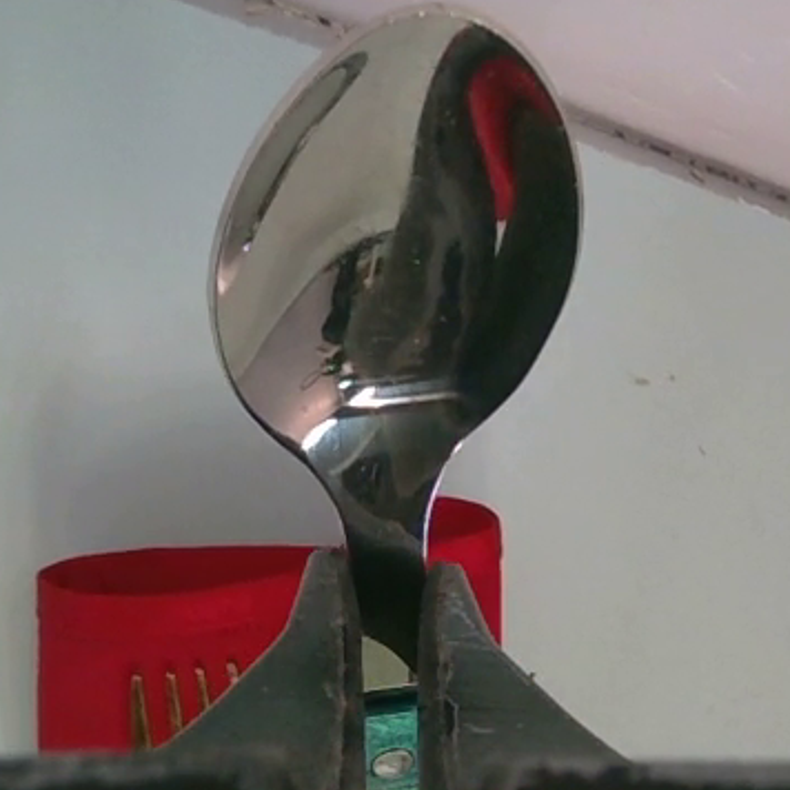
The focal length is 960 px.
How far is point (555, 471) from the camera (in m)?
0.238
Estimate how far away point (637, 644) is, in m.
0.243
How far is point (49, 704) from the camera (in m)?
0.185
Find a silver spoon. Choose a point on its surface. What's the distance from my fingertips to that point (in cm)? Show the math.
Where the fingertips would meet: pixel (405, 581), depth ≈ 14.9 cm
Silver spoon: pixel (400, 218), depth ≈ 12.2 cm
Ahead = object depth − fingertip depth = 12.2 − 14.9 = -2.7 cm
Right of the fingertips ≈ 0.0 cm
Down from the fingertips ≈ -5.0 cm
Distance = √(ahead² + right² + down²) = √((-2.7)² + 0.0² + (-5.0)²) = 5.7 cm
